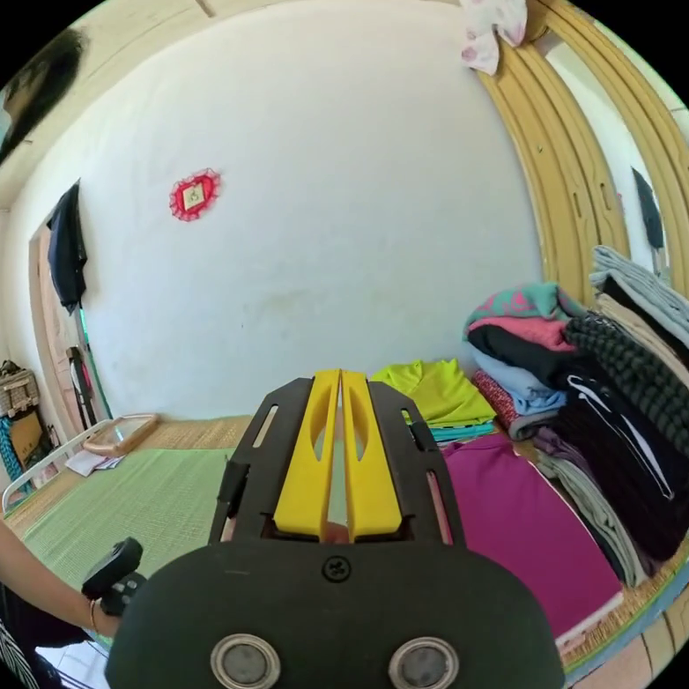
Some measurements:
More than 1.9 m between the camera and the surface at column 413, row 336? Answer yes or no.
No
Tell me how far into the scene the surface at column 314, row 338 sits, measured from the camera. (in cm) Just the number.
105.0
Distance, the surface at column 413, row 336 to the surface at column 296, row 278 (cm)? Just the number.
54.5
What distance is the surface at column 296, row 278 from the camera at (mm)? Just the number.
1005
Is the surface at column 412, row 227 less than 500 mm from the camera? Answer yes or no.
No
